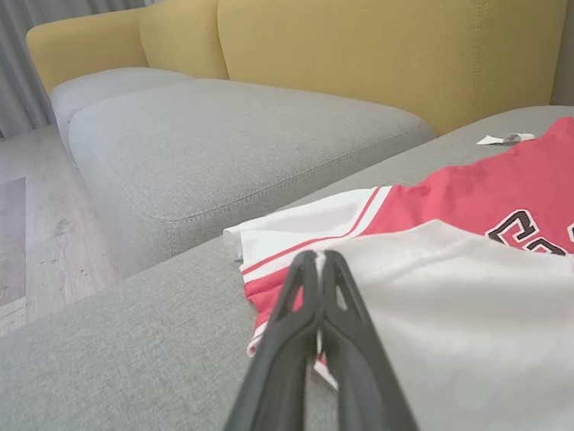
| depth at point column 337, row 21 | 88.5 centimetres |
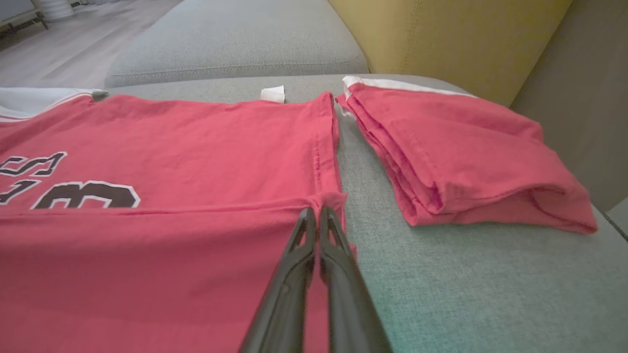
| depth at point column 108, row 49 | 152.6 centimetres |
